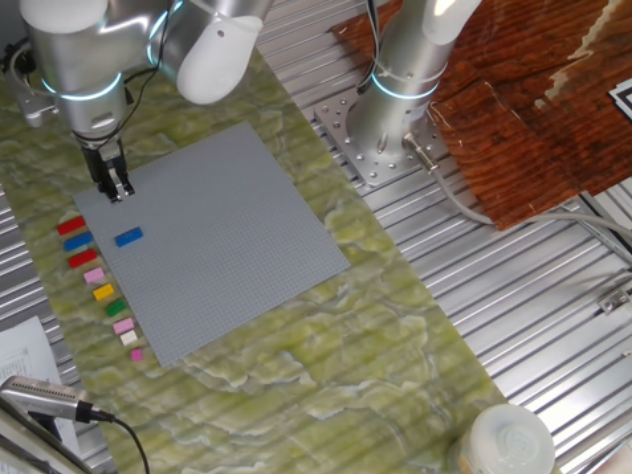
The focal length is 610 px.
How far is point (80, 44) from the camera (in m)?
0.691
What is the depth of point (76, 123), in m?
0.814
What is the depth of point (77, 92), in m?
0.756
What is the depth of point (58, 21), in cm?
65.7
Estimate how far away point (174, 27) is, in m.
0.702
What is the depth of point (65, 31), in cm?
66.9
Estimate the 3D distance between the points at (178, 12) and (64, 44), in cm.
13.4
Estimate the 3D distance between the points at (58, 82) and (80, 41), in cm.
7.8
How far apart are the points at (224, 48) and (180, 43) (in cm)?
5.1
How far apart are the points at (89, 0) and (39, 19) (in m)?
0.058
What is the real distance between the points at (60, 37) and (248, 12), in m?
0.210
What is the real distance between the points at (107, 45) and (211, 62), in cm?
12.5
